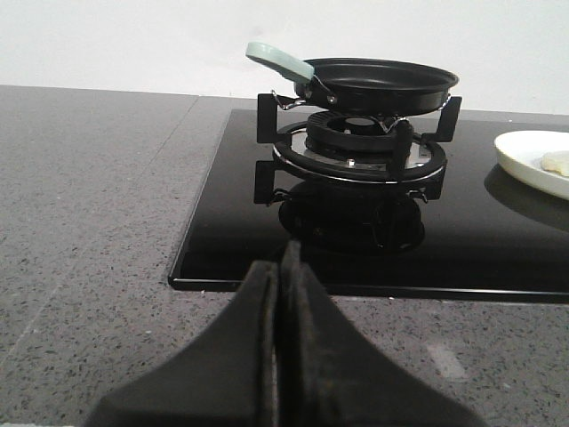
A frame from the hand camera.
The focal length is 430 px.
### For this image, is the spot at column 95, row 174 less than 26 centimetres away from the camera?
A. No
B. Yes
A

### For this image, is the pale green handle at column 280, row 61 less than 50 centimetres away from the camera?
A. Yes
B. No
A

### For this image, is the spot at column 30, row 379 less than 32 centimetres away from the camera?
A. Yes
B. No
A

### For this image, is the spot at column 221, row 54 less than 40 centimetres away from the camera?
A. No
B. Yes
A

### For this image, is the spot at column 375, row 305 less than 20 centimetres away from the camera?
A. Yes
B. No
B

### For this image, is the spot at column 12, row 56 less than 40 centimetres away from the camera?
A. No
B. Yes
A

